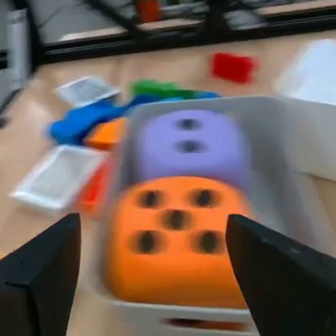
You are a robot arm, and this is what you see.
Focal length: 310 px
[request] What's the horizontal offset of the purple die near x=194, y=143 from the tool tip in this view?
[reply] Right: 0.038 metres.
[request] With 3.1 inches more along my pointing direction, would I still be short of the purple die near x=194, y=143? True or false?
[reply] True.
